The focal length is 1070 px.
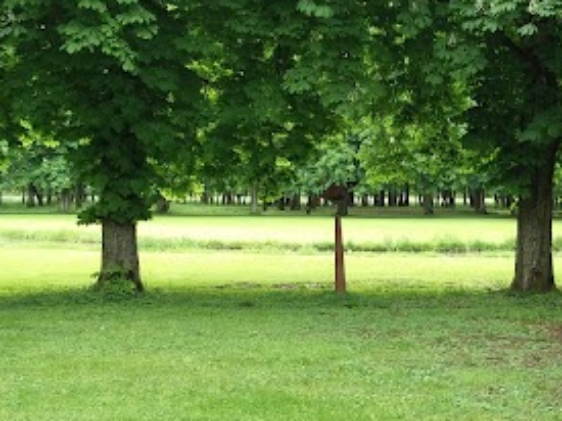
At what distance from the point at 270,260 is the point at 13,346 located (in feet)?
63.8

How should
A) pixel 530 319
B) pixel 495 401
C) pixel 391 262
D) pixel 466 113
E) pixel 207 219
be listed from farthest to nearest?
pixel 207 219
pixel 391 262
pixel 466 113
pixel 530 319
pixel 495 401

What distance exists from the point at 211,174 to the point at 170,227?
33.2m

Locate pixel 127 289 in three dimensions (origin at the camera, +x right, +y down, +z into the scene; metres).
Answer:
(-2.95, 1.53, 21.26)

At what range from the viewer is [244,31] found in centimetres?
1950

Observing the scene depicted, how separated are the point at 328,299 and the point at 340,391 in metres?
9.67

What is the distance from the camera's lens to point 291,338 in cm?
1562

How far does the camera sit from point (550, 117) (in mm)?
19575

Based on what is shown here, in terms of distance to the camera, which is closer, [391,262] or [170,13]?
[170,13]

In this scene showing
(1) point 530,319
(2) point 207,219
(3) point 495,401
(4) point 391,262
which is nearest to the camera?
(3) point 495,401

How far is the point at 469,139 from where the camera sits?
21.2 meters

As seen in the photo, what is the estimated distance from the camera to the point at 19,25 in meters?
18.9

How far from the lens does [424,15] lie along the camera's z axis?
18903 mm

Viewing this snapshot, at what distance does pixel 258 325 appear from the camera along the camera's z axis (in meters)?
17.0

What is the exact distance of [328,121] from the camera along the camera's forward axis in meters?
22.5

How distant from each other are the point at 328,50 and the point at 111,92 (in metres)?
4.15

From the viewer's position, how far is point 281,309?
1946cm

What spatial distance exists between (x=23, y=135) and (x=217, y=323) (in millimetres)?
8300

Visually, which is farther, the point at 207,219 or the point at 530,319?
the point at 207,219

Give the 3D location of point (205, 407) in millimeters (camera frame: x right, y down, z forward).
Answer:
(-748, 1984, 10945)

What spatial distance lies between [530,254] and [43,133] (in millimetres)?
9988

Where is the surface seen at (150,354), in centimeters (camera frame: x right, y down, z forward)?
(-170, 189, 1432)

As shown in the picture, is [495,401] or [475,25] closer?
[495,401]
